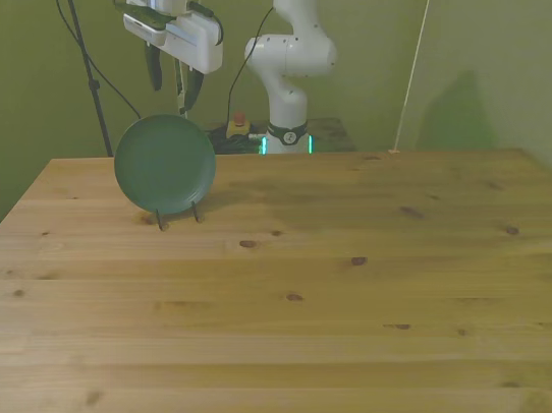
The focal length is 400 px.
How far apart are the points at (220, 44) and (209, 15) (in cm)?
4.9
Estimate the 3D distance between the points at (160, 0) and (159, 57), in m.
0.150
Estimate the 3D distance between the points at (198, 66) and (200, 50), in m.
0.029
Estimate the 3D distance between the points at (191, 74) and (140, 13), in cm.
13.8
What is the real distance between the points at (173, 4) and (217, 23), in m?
0.072
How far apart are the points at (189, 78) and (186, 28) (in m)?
0.087
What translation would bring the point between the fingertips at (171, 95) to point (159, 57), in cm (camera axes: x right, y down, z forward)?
-1.9, -6.4, -2.2
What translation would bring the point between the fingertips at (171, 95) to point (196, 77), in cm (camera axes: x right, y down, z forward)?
5.2, -1.4, -7.0
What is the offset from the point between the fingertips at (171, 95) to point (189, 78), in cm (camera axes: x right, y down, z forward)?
4.2, -1.0, -7.7
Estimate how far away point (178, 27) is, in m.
0.624
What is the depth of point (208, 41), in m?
0.596
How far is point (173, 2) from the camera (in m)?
0.586
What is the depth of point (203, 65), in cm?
62.4
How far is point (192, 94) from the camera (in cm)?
71.0
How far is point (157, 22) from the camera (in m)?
0.653
